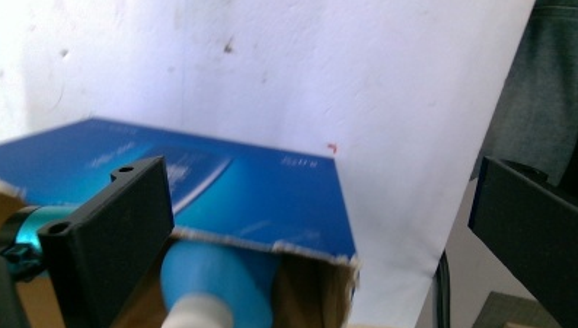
Between the box at x=224, y=197 and pixel x=73, y=80, the more distant from the lens is pixel x=73, y=80.
The z-distance from the camera to pixel x=481, y=140 is 0.310 metres.
Seen from the camera, pixel x=376, y=136 lies at a depth of 0.312 metres.
Looking through the camera, pixel x=236, y=56 is about 0.291 metres away.
Pixel x=73, y=80 and the box at x=224, y=197 sit about 0.218 metres from each other.
Looking through the camera, pixel x=213, y=12 is about 0.279 metres away.
